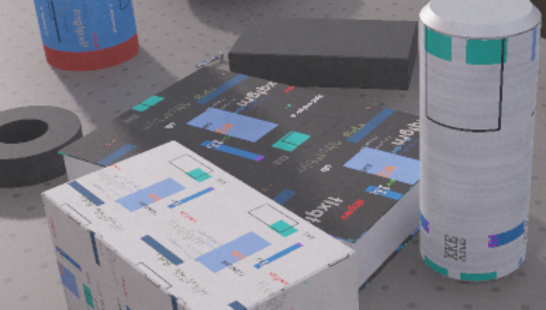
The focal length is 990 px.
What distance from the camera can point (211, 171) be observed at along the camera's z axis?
17.29 inches

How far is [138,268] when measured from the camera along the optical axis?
37.9cm

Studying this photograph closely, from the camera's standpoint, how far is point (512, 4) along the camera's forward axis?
1.391ft

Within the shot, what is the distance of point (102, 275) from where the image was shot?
0.412m

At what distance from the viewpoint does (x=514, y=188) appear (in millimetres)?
444

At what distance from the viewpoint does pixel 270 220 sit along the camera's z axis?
0.400 m

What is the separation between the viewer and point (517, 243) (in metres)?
0.462
